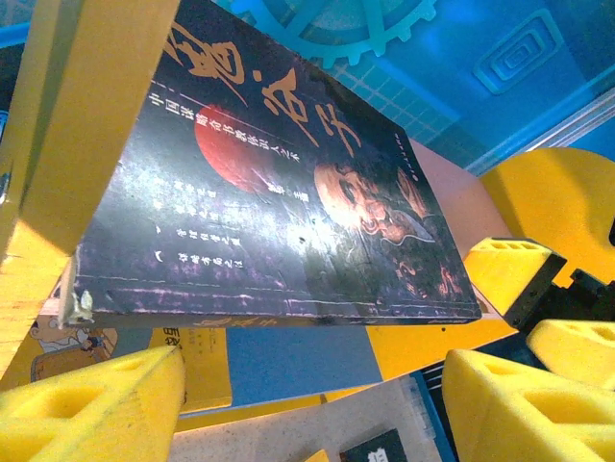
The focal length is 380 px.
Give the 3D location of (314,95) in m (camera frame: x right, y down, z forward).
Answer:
(0.004, -0.074, 0.206)

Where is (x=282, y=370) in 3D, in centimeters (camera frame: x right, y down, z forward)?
(-3.0, 17.1, 45.8)

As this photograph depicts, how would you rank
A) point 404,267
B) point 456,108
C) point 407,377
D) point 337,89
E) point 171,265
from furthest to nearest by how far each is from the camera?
point 407,377, point 456,108, point 337,89, point 404,267, point 171,265

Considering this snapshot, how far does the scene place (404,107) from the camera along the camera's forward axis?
1.950ft

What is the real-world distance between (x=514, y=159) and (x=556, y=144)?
36.2 cm

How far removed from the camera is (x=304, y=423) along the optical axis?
609mm

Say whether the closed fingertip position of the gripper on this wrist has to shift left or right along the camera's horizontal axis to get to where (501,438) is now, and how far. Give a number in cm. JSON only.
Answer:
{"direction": "right", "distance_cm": 3.3}

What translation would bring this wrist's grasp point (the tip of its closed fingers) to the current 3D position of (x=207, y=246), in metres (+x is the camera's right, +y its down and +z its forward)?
(-0.031, -0.029, 0.019)

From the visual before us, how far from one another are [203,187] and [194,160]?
0.035 ft

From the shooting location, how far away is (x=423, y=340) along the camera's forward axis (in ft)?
1.79

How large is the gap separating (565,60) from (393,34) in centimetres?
33.0

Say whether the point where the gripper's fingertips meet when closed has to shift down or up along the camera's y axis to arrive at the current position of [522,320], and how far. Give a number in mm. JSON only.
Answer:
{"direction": "down", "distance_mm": 33}

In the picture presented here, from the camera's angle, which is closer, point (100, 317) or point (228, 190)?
point (100, 317)

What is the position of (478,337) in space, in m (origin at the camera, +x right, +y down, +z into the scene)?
(0.225, 0.141, 0.491)

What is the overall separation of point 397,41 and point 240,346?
431 mm

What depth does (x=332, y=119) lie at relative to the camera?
0.21 meters

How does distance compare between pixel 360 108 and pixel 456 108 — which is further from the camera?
pixel 456 108

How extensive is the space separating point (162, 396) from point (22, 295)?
0.158ft

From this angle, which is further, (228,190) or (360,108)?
(360,108)

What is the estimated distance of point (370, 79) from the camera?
20.76 inches

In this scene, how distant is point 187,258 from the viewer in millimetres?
106

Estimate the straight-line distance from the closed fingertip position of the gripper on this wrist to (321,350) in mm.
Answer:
444

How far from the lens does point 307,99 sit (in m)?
0.20

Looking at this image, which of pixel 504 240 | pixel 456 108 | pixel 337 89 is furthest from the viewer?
pixel 456 108

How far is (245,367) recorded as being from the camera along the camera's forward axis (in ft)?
1.40

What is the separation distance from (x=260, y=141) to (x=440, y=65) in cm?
48.4

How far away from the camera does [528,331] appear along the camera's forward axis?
0.897 ft
